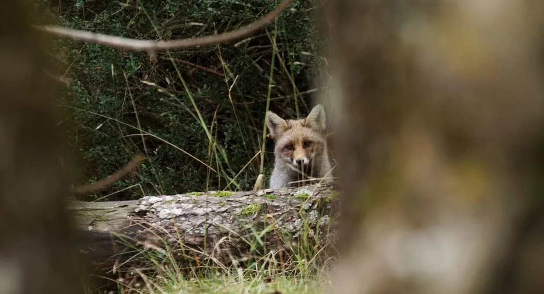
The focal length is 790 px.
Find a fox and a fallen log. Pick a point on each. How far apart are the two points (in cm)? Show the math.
Fox: pixel (299, 150), depth ≈ 202.6 cm
Fallen log: pixel (204, 226), depth ≈ 163.4 cm
Gap across the image ≈ 26.1 cm
Depth gap = 202.6 - 163.4 = 39.2 cm
Straight-line distance = sqrt(gap across the image^2 + depth gap^2) = sqrt(26.1^2 + 39.2^2) = 47.1 cm
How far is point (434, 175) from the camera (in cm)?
92.1
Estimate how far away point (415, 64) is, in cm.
92.2
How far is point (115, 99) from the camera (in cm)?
225.5
